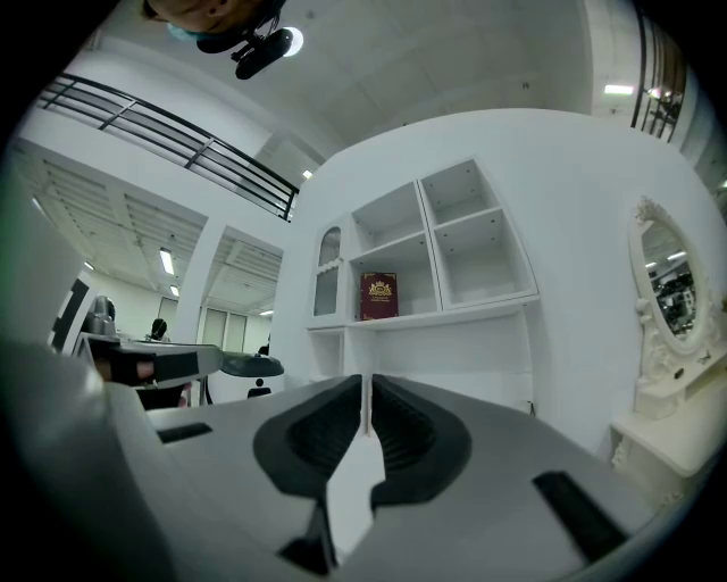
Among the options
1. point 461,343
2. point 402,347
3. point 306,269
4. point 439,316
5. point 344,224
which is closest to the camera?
point 439,316

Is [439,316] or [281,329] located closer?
[439,316]

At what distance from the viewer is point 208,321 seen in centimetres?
584.1

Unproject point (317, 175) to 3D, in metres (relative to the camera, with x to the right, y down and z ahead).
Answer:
(-0.773, -1.798, 2.353)

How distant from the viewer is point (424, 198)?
682 mm

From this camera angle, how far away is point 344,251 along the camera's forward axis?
2.903ft

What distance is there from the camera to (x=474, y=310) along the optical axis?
46.5 cm

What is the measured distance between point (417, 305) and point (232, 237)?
7.732 feet

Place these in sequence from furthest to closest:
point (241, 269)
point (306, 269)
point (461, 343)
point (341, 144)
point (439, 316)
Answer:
point (341, 144), point (241, 269), point (306, 269), point (461, 343), point (439, 316)

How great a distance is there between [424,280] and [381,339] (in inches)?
15.46

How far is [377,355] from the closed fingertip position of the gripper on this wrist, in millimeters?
843

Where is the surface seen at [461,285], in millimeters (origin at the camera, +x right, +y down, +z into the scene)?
(433, -19, 726)

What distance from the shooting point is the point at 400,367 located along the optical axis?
0.812 metres

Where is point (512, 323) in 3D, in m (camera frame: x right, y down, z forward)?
(0.589, 0.134, 0.564)

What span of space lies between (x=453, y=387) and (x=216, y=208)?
8.728 ft

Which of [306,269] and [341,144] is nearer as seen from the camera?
[306,269]

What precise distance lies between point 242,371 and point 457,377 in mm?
1221

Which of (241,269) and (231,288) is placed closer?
(241,269)

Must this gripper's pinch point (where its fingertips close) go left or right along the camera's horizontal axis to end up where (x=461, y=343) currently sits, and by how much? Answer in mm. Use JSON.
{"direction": "right", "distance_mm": 419}

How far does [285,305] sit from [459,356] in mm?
1689

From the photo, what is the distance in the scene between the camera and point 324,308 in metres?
0.875

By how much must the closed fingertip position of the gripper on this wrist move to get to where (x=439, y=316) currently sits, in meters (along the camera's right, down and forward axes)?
(0.248, 0.035, 0.439)

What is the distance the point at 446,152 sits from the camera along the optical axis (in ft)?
3.130

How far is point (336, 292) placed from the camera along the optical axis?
2.757ft

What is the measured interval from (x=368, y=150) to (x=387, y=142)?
0.264m

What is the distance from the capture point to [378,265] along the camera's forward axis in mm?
887

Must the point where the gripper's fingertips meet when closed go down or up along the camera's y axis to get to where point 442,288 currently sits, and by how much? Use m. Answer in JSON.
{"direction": "up", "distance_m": 0.059}
